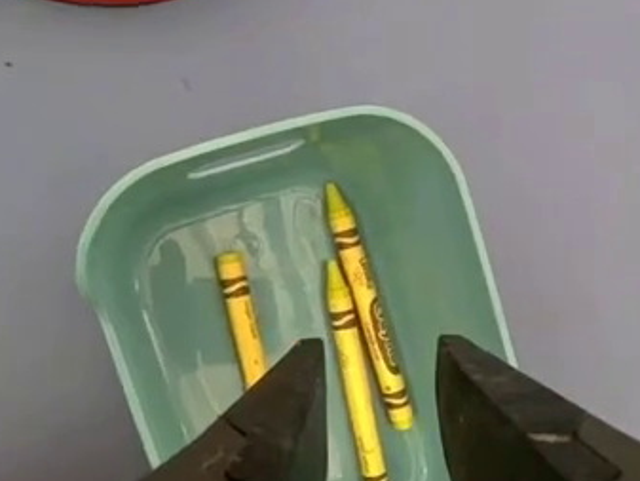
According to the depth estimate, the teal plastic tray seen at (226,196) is 20.3 cm from the camera.
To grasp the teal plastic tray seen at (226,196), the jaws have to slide left.
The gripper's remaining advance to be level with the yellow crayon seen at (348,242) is 10.6 cm.
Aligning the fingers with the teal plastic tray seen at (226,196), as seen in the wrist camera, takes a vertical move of 0.8 cm up.
